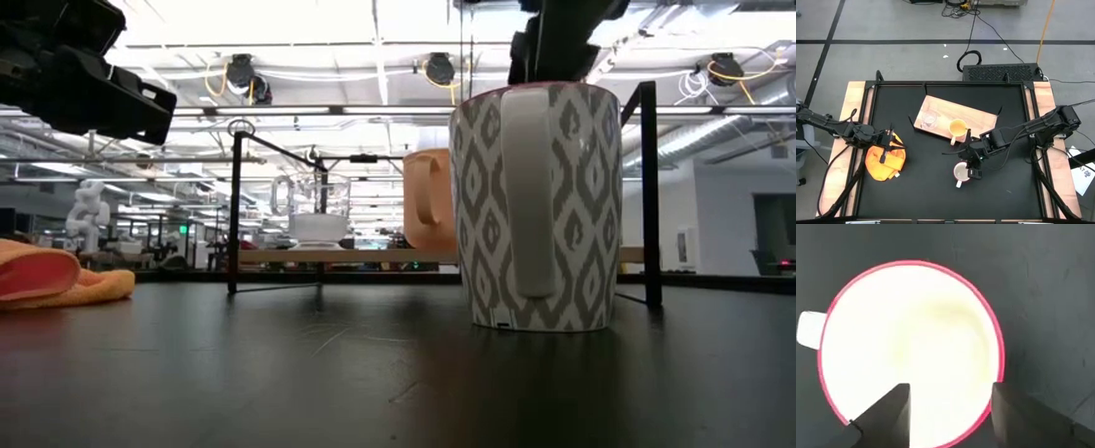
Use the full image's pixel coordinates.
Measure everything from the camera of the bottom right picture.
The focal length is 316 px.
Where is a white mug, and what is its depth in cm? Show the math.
Pixel: (911, 356)
Edges: (857, 277), (964, 437)
Size in the image = √((964 - 857)² + (437 - 277)²) = 192 px
True size ≈ 8.3 cm
Distance = focal length · true size / size in the image = 316 · 8.3 / 192 = 13.7 cm
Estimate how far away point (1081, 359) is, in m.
0.213
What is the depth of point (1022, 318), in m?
0.224
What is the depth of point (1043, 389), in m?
0.220
